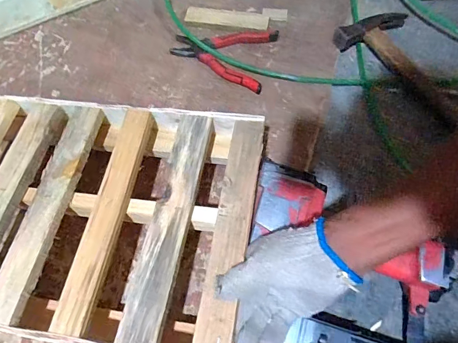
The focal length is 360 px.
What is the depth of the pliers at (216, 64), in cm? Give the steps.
Opposite edges: (175, 36), (279, 36)
Actual size across the view ~ 18.5 cm
Size in pixels = 279 - 175 = 104 px
Distance = focal length * actual size / size in pixels = 360 * 18.5 / 104 = 64.0 cm
